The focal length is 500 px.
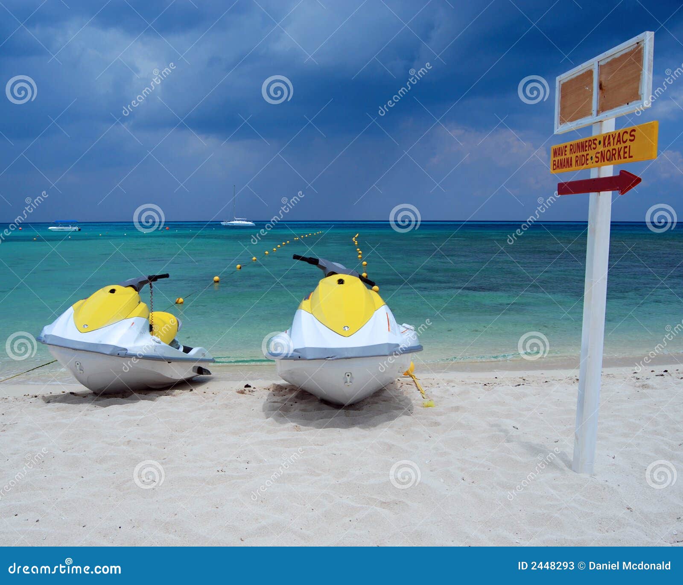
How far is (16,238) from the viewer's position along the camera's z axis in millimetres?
55719

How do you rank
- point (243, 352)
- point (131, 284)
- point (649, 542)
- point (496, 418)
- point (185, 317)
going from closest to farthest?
point (649, 542), point (496, 418), point (131, 284), point (243, 352), point (185, 317)

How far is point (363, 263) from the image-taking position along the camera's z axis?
27.6 m

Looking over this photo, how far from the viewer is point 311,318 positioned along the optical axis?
569 cm

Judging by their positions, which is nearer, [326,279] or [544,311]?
[326,279]

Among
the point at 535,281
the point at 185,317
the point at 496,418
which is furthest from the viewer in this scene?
the point at 535,281

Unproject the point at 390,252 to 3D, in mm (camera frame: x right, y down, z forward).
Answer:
(3626, -2961, 37125)

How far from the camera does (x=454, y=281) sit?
1997cm

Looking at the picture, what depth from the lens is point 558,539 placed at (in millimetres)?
3377

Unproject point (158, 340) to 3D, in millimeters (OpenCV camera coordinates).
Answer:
(-2446, 635, 6676)

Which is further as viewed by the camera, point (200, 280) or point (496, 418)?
point (200, 280)

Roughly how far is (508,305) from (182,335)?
29.6 ft

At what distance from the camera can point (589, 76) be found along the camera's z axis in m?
4.07

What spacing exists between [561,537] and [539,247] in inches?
1686

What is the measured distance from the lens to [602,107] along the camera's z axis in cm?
391

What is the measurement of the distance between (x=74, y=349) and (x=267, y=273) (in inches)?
696

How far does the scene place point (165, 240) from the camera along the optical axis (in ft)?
181

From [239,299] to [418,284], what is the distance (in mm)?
7240

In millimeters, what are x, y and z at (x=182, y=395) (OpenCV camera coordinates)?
(-2166, 1408, 6836)

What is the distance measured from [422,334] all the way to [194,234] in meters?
69.5

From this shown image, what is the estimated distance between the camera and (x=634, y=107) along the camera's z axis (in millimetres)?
3562

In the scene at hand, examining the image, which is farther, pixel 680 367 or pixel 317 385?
pixel 680 367

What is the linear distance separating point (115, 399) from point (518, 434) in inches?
192
